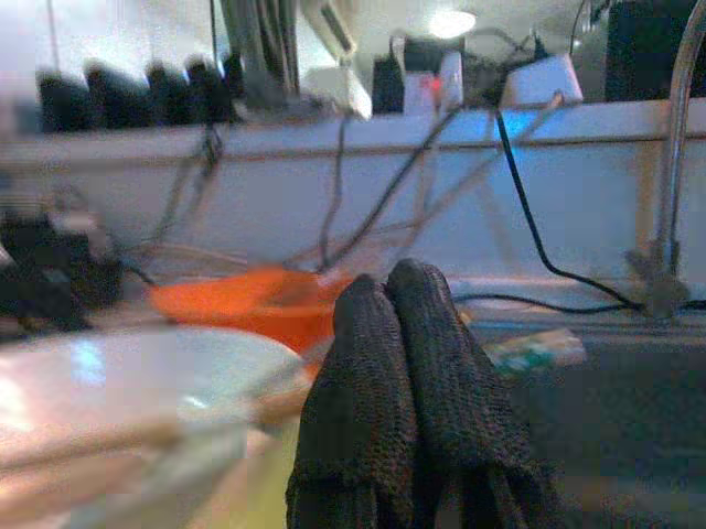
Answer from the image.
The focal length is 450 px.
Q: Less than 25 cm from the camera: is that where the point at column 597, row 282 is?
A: no
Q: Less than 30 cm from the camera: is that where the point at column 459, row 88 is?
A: no
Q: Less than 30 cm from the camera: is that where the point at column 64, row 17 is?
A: no
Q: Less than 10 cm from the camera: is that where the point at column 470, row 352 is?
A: yes
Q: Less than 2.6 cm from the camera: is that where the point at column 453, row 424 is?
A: no
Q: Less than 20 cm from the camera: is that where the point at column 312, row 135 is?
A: no
